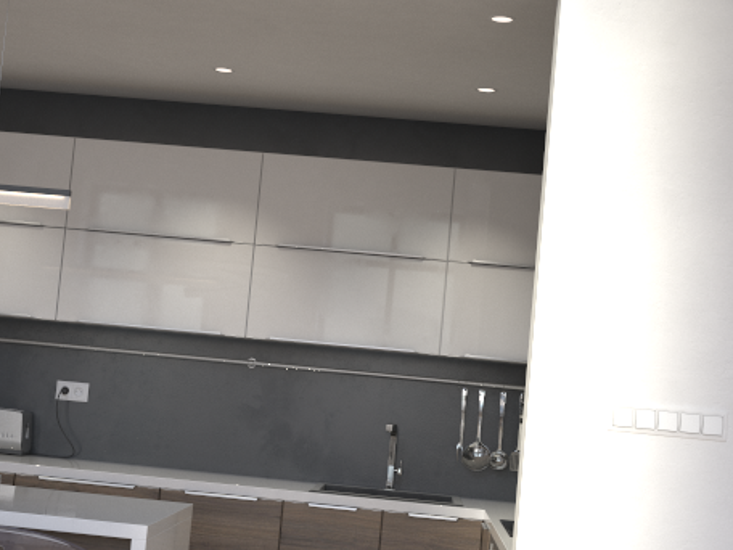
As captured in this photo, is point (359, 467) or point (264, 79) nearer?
point (264, 79)

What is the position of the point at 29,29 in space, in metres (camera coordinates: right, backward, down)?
(-1.26, -5.30, -0.92)

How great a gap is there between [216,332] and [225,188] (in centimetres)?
61

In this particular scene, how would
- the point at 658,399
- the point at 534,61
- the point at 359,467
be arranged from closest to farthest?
the point at 658,399, the point at 534,61, the point at 359,467

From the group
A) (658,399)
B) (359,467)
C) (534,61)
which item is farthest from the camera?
(359,467)

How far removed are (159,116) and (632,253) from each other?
3.10m

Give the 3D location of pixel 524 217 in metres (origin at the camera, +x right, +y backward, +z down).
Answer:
(0.66, -6.03, -0.24)

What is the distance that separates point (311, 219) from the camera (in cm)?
606

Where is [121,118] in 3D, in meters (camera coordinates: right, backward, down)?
(-1.12, -6.46, -0.71)

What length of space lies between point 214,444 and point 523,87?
6.89ft

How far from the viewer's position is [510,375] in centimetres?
630

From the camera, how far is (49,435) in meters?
6.35

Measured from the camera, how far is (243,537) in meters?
5.68

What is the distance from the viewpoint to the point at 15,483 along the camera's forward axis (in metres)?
5.74

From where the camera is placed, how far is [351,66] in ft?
17.9

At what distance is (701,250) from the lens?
3.92 metres

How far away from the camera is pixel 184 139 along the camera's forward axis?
6438 millimetres

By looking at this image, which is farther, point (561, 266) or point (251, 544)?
point (251, 544)

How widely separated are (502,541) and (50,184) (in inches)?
107

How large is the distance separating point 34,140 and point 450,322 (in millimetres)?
1961

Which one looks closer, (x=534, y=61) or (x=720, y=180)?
(x=720, y=180)

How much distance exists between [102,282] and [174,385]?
603mm

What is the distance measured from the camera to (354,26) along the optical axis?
4849 millimetres
